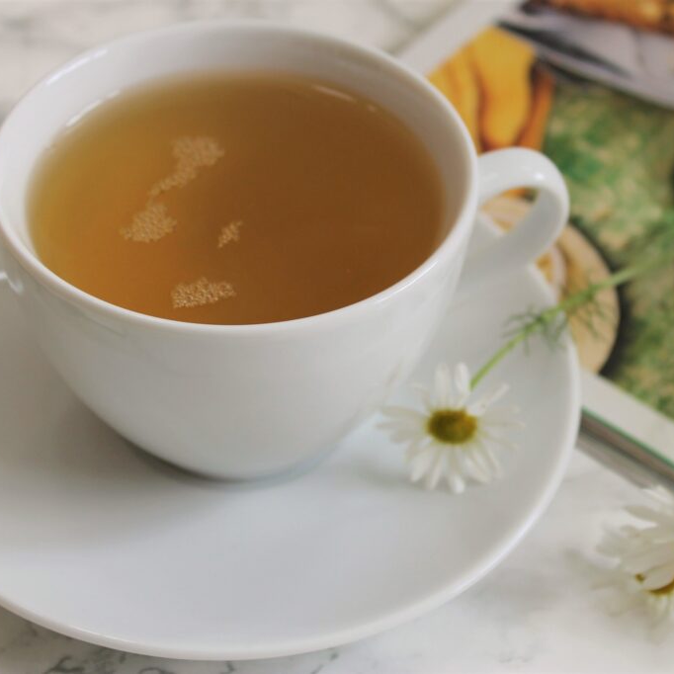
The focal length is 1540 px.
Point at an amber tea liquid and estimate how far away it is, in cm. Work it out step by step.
Pixel: (237, 199)
Endpoints: (31, 205), (441, 196)
Size in pixels = √((441 − 31)² + (205 − 196)²) = 410 px
Physical size ≈ 8.2 cm
Depth = focal length × physical size ÷ size in pixels = 1540 × 8.2 ÷ 410 = 30.8 cm
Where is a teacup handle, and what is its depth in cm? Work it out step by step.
Pixel: (530, 225)
Endpoints: (467, 294), (539, 153)
Size in pixels = √((539 − 467)² + (294 − 153)²) = 158 px
Physical size ≈ 3.3 cm
Depth = focal length × physical size ÷ size in pixels = 1540 × 3.3 ÷ 158 = 32.2 cm
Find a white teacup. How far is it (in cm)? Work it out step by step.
Pixel: (270, 362)
Endpoints: (24, 308), (565, 211)
Size in pixels = √((565 − 24)² + (308 − 211)²) = 550 px
Physical size ≈ 10.2 cm
Depth = focal length × physical size ÷ size in pixels = 1540 × 10.2 ÷ 550 = 28.6 cm
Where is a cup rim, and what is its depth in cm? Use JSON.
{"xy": [235, 330], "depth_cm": 26.1}
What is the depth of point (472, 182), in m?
0.29
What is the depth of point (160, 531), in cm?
29.0
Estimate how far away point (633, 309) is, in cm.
36.7
